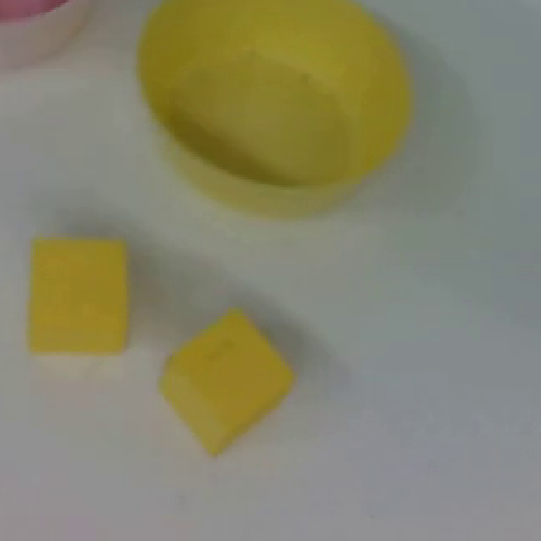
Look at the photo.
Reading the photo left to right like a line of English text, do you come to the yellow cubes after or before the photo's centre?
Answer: before
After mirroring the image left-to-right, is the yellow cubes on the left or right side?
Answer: right
